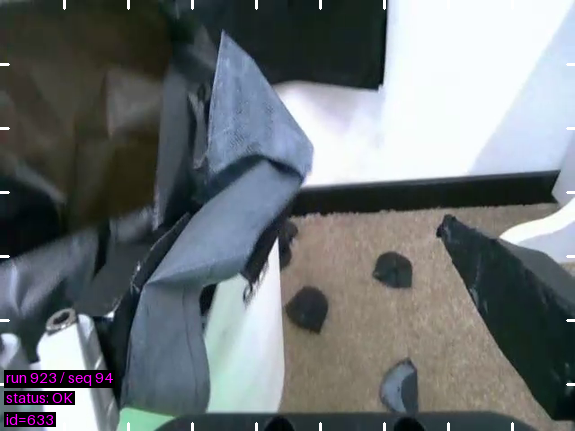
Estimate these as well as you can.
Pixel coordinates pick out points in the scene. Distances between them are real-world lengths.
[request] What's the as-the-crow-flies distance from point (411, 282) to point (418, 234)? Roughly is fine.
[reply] Best guess: 9 cm.
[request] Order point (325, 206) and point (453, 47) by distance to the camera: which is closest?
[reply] Point (453, 47) sits closer.
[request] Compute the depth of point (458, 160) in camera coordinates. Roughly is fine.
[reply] Depth: 53 cm.
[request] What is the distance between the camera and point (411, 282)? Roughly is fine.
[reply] That's 48 cm.
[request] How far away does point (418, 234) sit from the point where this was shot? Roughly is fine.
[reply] Around 54 cm.
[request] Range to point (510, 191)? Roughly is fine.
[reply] Its depth is about 55 cm.
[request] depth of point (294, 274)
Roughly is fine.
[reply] I'd estimate 52 cm.
